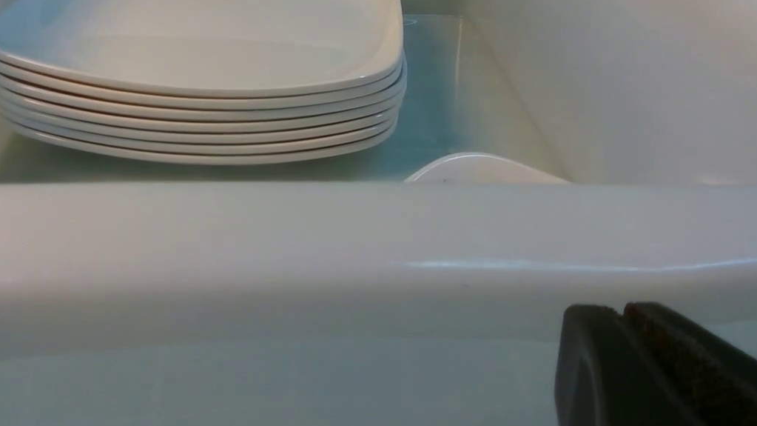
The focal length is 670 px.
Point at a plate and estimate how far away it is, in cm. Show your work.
Position in the image: (161, 14)
Opposite edges: (15, 1), (402, 32)
Size in the image = √((402 − 15)² + (32 − 1)²) = 388 px
Real size ≈ 24.1 cm
Distance = focal length × real size ÷ size in the image = 670 × 24.1 ÷ 388 = 41.6 cm
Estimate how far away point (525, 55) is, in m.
0.488
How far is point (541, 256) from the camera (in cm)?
13.7
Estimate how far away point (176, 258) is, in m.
0.127
